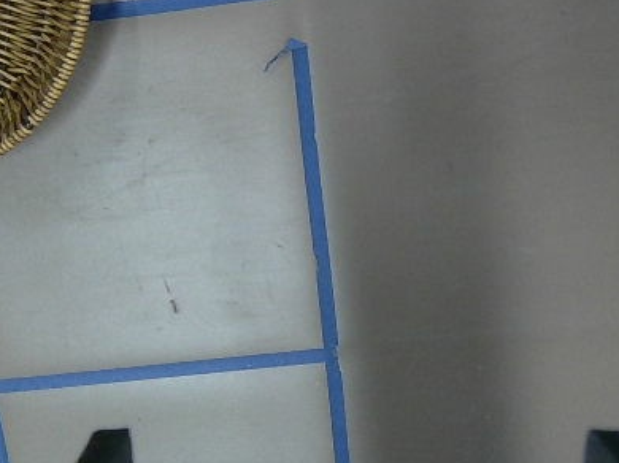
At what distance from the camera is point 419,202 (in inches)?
18.36

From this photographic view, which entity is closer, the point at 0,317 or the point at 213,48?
the point at 213,48

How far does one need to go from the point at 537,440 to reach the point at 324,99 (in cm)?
26.8

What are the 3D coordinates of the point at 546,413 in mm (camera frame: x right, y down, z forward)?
(157, 121, 500)

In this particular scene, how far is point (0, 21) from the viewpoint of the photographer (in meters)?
0.43

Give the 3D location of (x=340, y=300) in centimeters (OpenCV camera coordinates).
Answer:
(2.0, 4.5, 48.2)

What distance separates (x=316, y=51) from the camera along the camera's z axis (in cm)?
44.5

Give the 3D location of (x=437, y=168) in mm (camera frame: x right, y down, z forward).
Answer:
(79, -39, 461)

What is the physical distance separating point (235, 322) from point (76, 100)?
0.17m

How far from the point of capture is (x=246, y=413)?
50.0cm

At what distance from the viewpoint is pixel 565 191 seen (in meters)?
0.47

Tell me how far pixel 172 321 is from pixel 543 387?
248 mm

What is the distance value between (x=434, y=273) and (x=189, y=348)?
167mm

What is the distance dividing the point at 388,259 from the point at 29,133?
0.753ft

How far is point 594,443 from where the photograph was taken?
5.34 inches

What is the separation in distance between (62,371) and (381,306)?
217 mm

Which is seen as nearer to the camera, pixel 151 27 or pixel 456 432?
pixel 151 27

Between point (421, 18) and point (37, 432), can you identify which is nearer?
point (421, 18)

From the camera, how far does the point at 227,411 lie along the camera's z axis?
1.642 ft

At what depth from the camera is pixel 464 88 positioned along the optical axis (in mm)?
450

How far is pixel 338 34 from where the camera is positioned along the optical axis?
0.44 m
